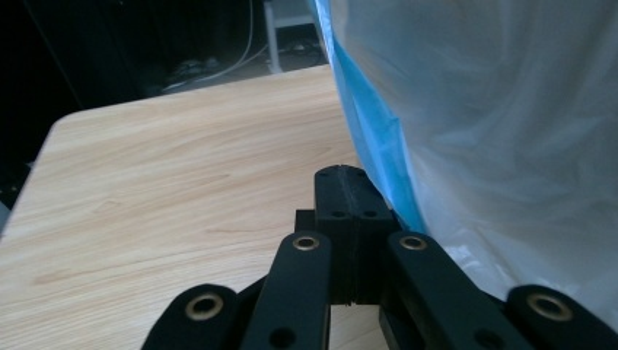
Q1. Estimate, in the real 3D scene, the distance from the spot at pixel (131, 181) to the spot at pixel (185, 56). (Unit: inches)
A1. 72.7

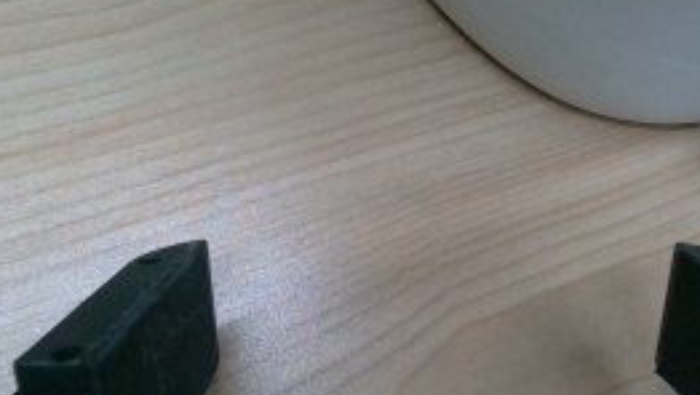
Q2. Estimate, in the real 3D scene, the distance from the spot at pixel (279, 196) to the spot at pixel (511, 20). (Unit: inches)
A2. 2.6

